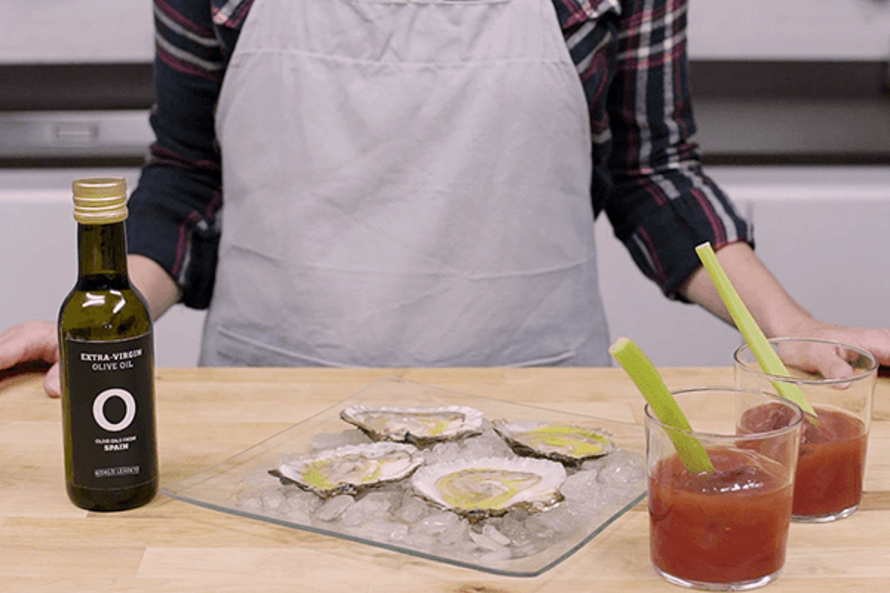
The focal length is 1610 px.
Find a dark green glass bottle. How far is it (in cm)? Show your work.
Location: (107, 362)
Edge pixels: (98, 178), (110, 510)
Size in the image = √((110 − 98)² + (510 − 178)²) = 332 px
Actual size ≈ 20.1 cm
Distance from the camera = focal length × actual size ÷ size in the image = 1610 × 20.1 ÷ 332 = 97.5 cm
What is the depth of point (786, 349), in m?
1.061
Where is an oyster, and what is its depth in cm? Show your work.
Location: (350, 467)
Edge pixels: (270, 473), (422, 458)
Size in the image = √((422 − 270)² + (473 − 458)²) = 153 px
Actual size ≈ 9.7 cm
Distance from the camera = focal length × actual size ÷ size in the image = 1610 × 9.7 ÷ 153 = 102.1 cm
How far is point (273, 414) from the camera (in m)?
1.200
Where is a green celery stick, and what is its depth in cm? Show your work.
Location: (751, 329)
Edge pixels: (699, 245), (813, 415)
Size in the image = √((813 − 699)² + (415 − 245)²) = 205 px
Actual size ≈ 12.7 cm
Distance from the camera = focal length × actual size ÷ size in the image = 1610 × 12.7 ÷ 205 = 99.7 cm
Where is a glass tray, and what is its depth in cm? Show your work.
Location: (416, 516)
Edge pixels: (162, 489), (643, 494)
Size in the image = √((643 − 162)² + (494 − 489)²) = 481 px
Actual size ≈ 29.7 cm
Distance from the camera = focal length × actual size ÷ size in the image = 1610 × 29.7 ÷ 481 = 99.4 cm
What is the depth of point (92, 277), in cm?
97.2
